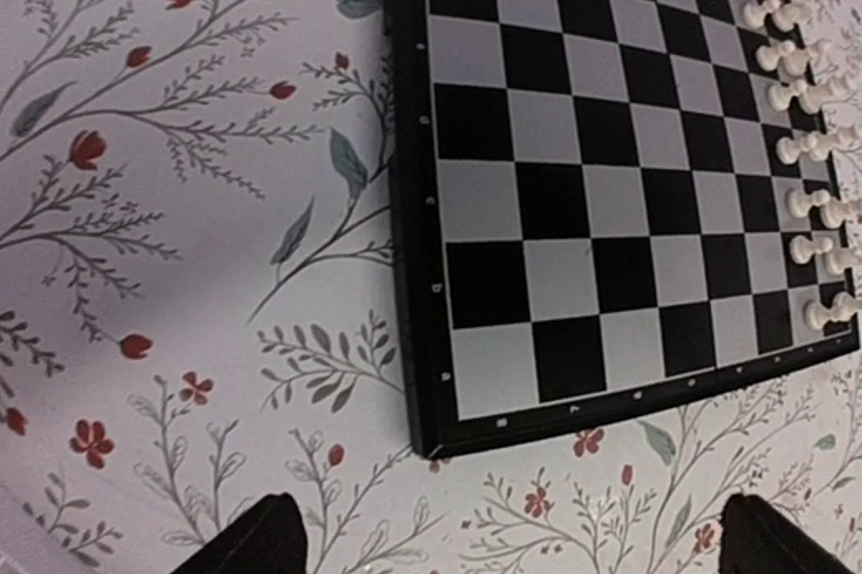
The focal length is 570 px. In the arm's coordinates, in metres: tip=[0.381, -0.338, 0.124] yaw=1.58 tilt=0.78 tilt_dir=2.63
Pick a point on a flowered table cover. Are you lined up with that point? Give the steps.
Flowered table cover: pixel (191, 352)
Spot straight below the gripper: (375, 444)
Gap right in the picture ≈ -0.067 m
Gap up in the picture ≈ 0.032 m
Picture right, in the arm's axes = (cos(yaw), sin(yaw)) = (cos(1.58), sin(1.58)) = (-0.009, 1.000)
Picture up, in the arm's axes = (-sin(yaw), cos(yaw)) = (-1.000, -0.009)
Move = gap right · picture right + gap up · picture up = -0.067 · (-0.009, 1.000) + 0.032 · (-1.000, -0.009) = (-0.031, -0.067) m
Target = tip + move = (0.381, -0.338) + (-0.031, -0.067) = (0.350, -0.405) m
Distance to move = √((-0.031)² + (-0.067)²) = 0.074 m
Lined up (within 0.02 m)? 0.074 ≥ 0.02, so no
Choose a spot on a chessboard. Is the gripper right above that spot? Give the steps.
Chessboard: pixel (593, 228)
Spot straight below the gripper: (375, 444)
Gap right in the picture ≈ 0.085 m
Gap up in the picture ≈ 0.086 m
Picture right, in the arm's axes = (cos(yaw), sin(yaw)) = (cos(1.58), sin(1.58)) = (-0.009, 1.000)
Picture up, in the arm's axes = (-sin(yaw), cos(yaw)) = (-1.000, -0.009)
Move = gap right · picture right + gap up · picture up = 0.085 · (-0.009, 1.000) + 0.086 · (-1.000, -0.009) = (-0.087, 0.084) m
Target = tip + move = (0.381, -0.338) + (-0.087, 0.084) = (0.294, -0.254) m
Distance to move = √((-0.087)² + 0.084²) = 0.121 m
Lined up (within 0.02 m)? 0.121 ≥ 0.02, so no
